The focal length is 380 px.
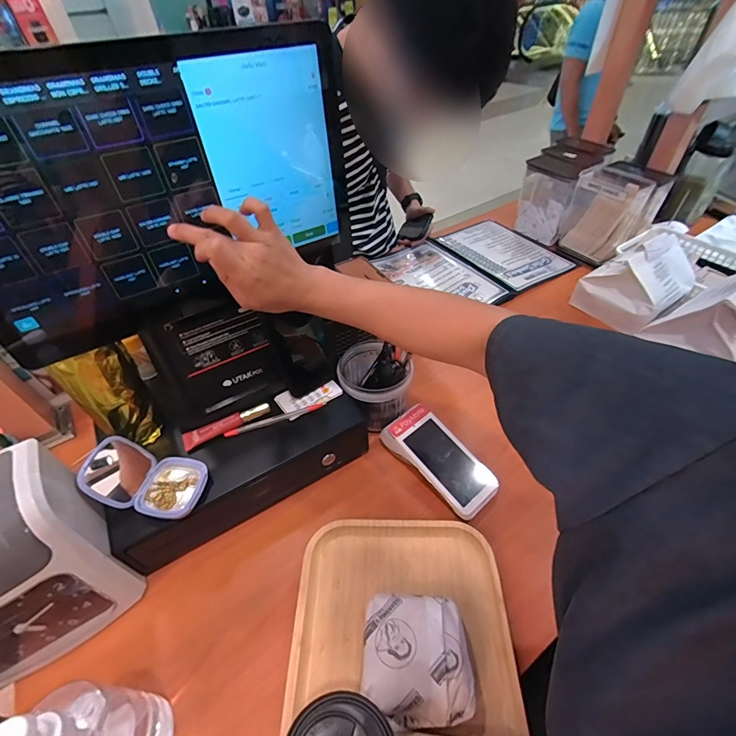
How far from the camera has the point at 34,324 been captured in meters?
0.363

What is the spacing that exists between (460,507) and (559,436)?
0.279 metres

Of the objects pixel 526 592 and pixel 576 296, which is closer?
pixel 526 592

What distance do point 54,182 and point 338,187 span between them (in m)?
0.262

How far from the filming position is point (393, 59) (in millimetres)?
664

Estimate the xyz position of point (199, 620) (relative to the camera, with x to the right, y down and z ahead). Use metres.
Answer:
(-0.197, 0.297, 0.451)

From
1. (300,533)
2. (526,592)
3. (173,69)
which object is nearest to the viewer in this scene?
(173,69)

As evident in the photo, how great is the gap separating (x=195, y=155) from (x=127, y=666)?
54.4cm

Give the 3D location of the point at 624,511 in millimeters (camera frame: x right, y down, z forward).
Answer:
(146, 82, 219)

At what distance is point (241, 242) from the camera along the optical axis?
14.07 inches

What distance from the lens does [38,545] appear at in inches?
13.97

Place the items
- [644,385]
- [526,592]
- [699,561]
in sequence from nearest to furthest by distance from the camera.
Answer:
1. [699,561]
2. [644,385]
3. [526,592]

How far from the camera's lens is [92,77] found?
0.962 ft

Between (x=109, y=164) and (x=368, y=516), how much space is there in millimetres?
485

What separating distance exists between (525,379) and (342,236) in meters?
0.289

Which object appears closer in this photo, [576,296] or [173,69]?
[173,69]

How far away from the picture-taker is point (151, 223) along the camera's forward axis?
367mm

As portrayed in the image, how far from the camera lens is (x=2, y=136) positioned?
0.286 metres

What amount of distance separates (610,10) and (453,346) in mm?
893

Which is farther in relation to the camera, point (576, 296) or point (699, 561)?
point (576, 296)

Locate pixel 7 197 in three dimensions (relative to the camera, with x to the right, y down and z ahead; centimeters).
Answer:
(-28.6, -13.5, 30.5)

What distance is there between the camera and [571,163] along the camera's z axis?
36.82 inches

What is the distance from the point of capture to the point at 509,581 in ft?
1.555
